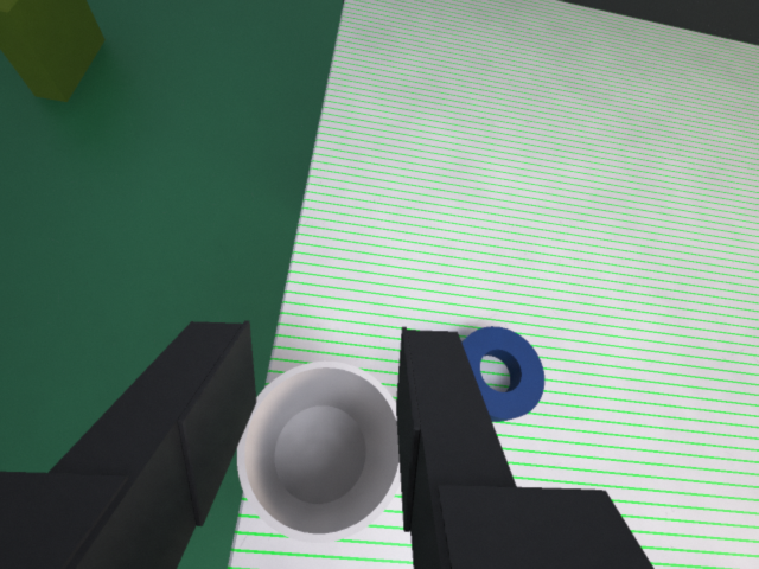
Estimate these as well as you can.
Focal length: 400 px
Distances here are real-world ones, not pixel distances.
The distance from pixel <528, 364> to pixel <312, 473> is 173 mm.
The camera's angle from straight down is 27 deg.
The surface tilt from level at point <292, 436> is 0 deg.
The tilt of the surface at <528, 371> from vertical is 90 deg.
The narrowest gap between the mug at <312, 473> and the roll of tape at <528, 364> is 33 mm.
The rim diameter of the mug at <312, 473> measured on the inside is 73 mm.
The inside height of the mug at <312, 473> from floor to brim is 88 mm.
